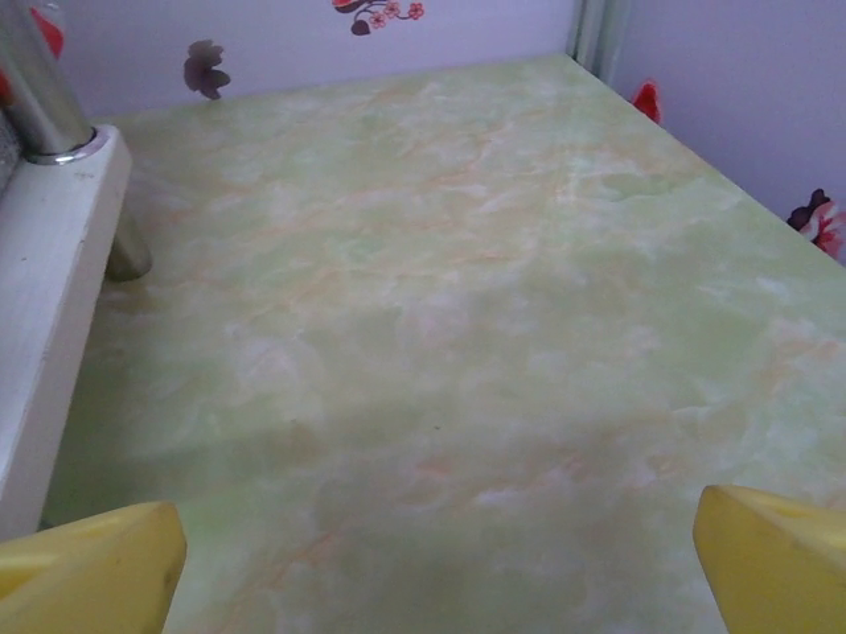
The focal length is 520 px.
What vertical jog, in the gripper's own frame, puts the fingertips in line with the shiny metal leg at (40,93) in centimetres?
up by 6.9cm

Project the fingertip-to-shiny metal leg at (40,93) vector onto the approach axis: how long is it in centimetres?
approx. 14.1cm

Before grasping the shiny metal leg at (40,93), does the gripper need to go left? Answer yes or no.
yes

